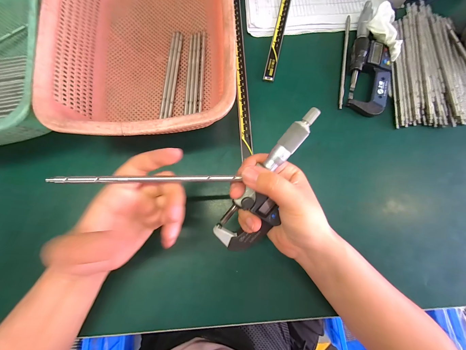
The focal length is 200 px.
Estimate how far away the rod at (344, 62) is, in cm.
29.6
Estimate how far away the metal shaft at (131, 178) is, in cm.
16.9
